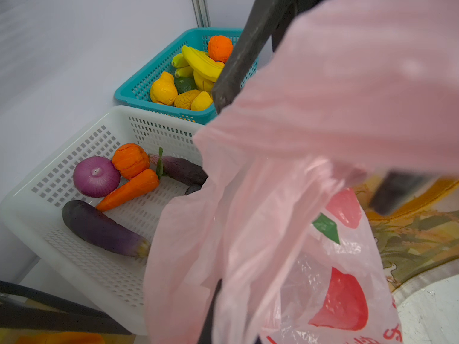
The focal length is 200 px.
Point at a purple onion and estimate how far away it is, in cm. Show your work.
Location: (95, 174)
Endpoints: (83, 160), (107, 194)
Size in the image = √((107 − 83)² + (194 − 160)²) = 42 px
Real size ≈ 7.3 cm
Distance = focal length × real size ÷ size in the image = 200 × 7.3 ÷ 42 = 34.8 cm
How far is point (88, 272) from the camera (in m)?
0.245
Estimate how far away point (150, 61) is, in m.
0.520
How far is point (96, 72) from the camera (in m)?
0.417
